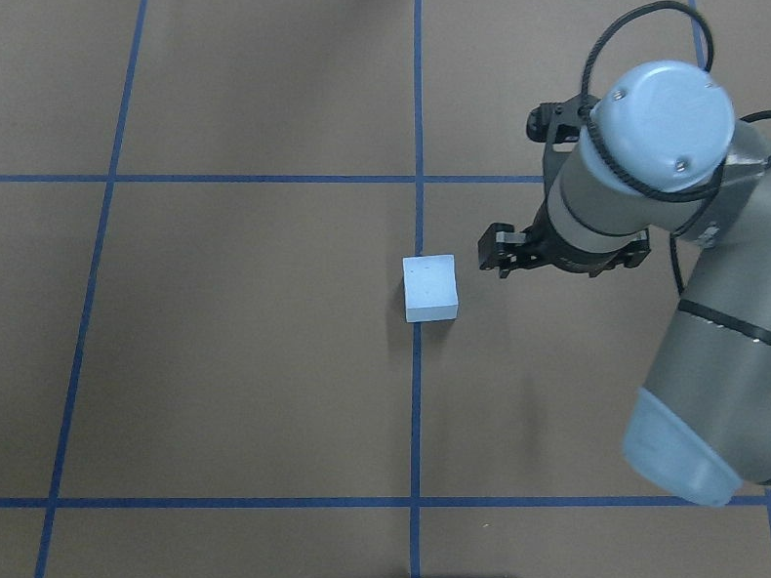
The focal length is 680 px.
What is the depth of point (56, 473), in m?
0.763
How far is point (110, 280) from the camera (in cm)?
85.0
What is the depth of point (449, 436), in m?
0.785
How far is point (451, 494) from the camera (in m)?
0.763
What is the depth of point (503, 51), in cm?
97.5
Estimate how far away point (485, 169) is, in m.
0.905
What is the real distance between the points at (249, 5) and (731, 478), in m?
0.893
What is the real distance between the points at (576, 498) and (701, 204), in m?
0.466
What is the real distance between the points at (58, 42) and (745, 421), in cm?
100.5
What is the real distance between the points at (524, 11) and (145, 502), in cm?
81.4
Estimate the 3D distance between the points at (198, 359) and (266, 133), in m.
0.317
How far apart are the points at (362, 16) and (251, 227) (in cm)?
35.9
